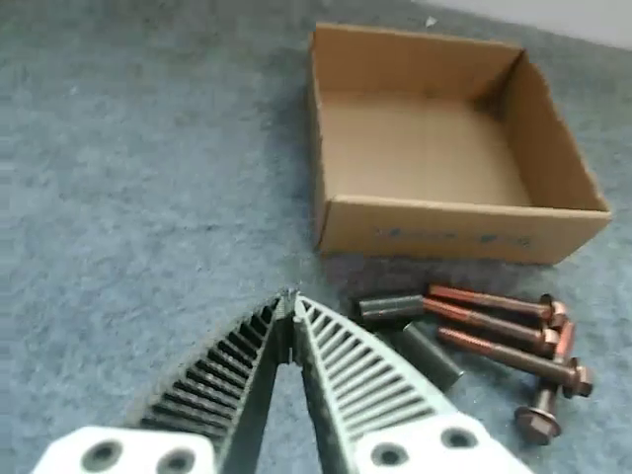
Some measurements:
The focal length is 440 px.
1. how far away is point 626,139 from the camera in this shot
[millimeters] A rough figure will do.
Estimated at 337 millimeters.
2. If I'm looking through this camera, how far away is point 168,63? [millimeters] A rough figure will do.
329 millimeters or so.
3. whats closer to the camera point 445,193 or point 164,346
The nearer one is point 164,346.
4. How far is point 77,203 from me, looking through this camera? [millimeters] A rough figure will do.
Point 77,203 sits about 256 millimeters away.
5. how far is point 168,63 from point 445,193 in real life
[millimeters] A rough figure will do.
220 millimeters or so.
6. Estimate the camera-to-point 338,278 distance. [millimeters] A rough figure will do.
It's roughly 249 millimeters from the lens.
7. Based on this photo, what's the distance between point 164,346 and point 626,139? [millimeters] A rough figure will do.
Close to 354 millimeters.
